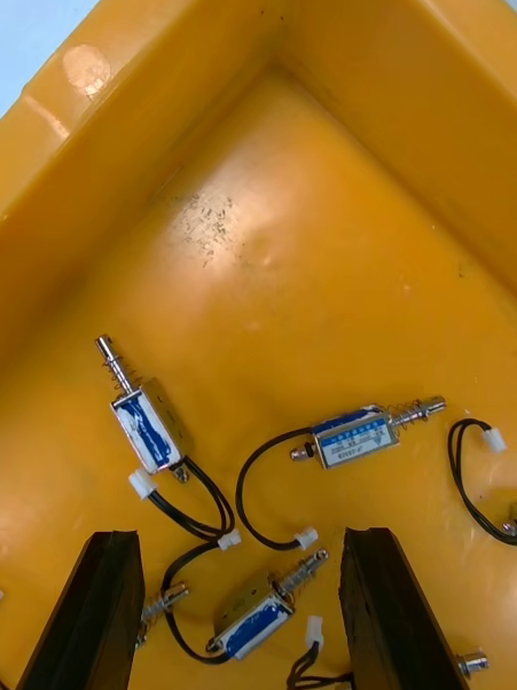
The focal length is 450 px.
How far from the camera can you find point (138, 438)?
0.157 m

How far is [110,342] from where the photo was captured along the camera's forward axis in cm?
16.9

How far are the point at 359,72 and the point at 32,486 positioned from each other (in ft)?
0.618

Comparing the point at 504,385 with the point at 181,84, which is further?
the point at 504,385

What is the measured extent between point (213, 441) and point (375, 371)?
6.9 centimetres

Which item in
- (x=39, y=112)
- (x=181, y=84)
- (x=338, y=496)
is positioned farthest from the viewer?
(x=338, y=496)

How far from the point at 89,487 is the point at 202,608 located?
67 millimetres

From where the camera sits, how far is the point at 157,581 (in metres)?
0.181

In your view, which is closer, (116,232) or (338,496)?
(116,232)

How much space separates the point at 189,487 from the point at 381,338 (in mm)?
95

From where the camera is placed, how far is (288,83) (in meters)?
0.166

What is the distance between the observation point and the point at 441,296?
178mm

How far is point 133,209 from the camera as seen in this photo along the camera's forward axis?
15.9 cm

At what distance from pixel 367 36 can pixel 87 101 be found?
80 mm

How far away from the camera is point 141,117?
0.386 ft

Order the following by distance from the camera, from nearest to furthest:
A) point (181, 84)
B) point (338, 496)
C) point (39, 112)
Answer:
point (39, 112)
point (181, 84)
point (338, 496)

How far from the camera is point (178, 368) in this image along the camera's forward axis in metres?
0.173

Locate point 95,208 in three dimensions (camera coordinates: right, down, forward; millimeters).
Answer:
(-50, -42, 136)

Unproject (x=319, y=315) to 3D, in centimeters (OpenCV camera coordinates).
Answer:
(2.3, -1.1, 17.5)

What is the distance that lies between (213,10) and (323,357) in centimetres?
11.7

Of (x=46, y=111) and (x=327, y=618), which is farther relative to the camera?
(x=327, y=618)

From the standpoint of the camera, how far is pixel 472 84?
0.365ft

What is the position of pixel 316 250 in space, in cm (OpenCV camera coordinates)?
(2.2, -3.6, 17.3)
